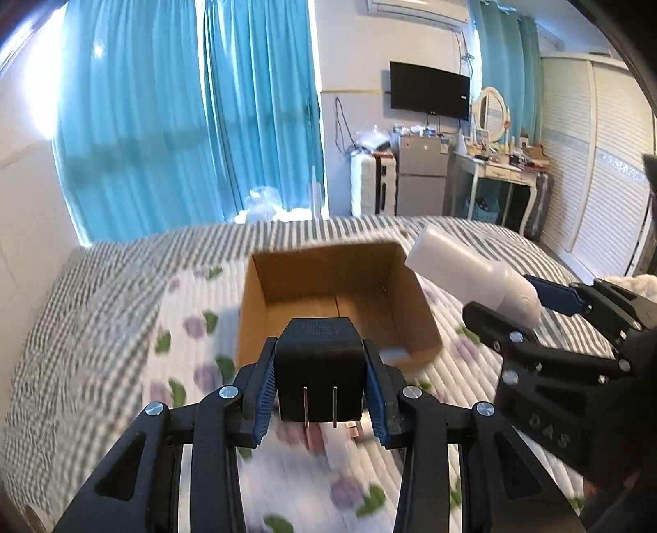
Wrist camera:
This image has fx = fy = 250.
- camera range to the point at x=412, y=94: 152 cm
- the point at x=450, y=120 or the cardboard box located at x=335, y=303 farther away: the point at x=450, y=120
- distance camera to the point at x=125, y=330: 31 cm
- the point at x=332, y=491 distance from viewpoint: 21 cm
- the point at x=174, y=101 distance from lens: 113 cm
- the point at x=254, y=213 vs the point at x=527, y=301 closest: the point at x=527, y=301
